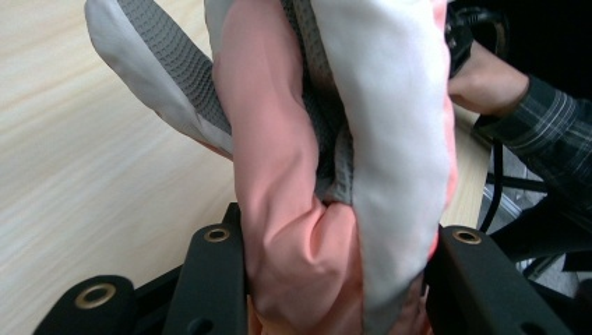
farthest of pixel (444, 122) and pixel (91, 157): pixel (91, 157)
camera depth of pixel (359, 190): 7 cm
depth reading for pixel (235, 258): 7 cm
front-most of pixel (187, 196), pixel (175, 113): pixel (175, 113)
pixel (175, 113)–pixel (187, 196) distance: 15 cm
